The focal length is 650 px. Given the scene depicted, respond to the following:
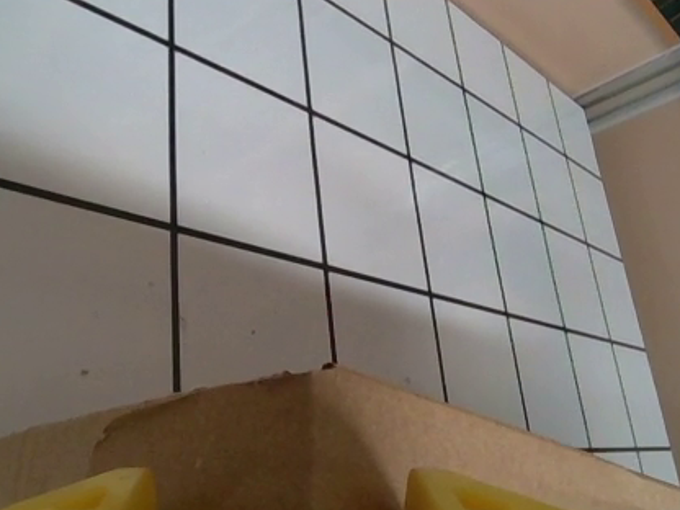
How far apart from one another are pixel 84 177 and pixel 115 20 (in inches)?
3.45

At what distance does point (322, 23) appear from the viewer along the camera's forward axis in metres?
0.434

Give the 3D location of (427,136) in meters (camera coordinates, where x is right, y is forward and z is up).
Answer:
(0.064, 0.495, 0.088)

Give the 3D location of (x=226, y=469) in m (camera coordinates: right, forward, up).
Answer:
(-0.016, 0.090, -0.031)

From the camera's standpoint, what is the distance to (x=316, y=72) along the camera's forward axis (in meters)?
0.410

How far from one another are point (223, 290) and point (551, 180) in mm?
456

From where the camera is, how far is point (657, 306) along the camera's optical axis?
775 millimetres

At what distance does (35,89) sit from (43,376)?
0.387 ft

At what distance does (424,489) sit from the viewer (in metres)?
0.085

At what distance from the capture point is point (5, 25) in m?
0.251

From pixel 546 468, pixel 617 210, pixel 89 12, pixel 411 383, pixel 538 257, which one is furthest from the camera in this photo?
pixel 617 210

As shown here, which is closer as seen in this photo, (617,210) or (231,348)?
(231,348)

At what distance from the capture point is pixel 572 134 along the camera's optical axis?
2.474 feet

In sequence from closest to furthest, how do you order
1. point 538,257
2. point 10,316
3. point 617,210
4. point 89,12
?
point 10,316
point 89,12
point 538,257
point 617,210

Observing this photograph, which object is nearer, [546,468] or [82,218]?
[546,468]

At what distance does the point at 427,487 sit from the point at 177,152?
0.247 m

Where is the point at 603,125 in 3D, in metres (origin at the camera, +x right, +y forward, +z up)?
(0.333, 0.862, 0.165)

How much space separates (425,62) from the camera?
0.530 meters

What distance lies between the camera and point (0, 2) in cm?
25.3

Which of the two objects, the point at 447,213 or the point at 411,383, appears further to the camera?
the point at 447,213

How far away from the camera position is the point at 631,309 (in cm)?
72.1

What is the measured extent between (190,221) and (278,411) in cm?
21.5

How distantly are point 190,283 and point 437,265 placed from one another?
0.690ft
